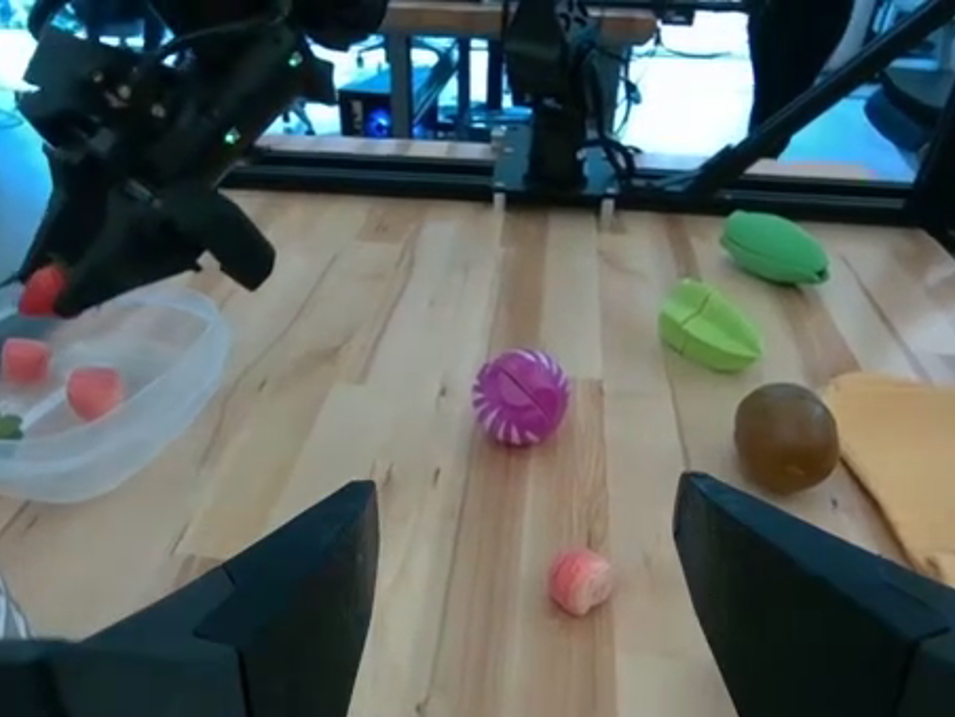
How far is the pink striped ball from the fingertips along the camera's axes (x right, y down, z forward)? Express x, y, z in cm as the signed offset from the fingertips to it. [2.4, -1.7, 27.0]
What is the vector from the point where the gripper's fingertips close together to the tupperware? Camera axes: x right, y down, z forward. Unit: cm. [-22.8, -5.7, 37.7]
